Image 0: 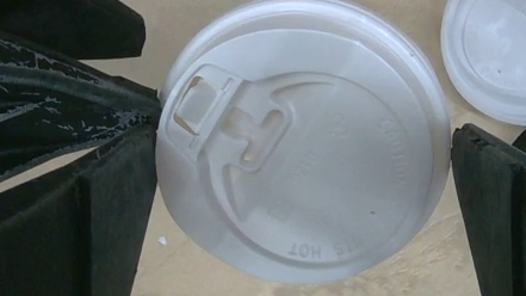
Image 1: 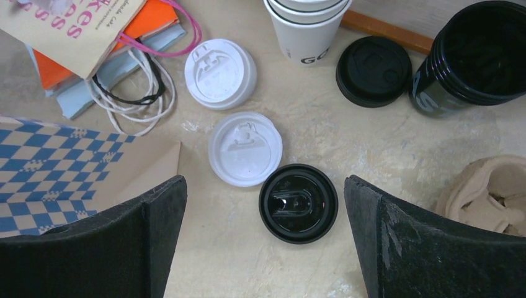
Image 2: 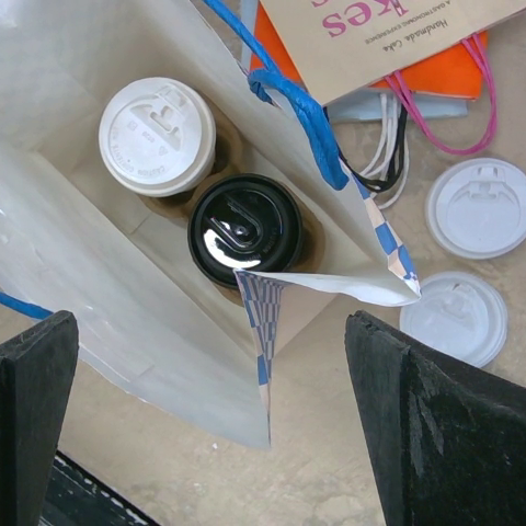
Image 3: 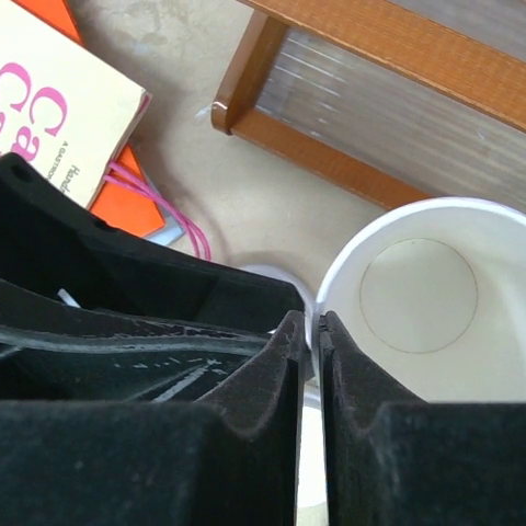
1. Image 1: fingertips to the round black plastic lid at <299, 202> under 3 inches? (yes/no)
no
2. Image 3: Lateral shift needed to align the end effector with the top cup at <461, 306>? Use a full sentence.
The TCP must translate sideways to align with the top cup at <461, 306>, by 2.6 inches right.
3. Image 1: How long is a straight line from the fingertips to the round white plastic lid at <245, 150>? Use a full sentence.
The round white plastic lid at <245, 150> sits 7.6 inches from the gripper's fingertips.
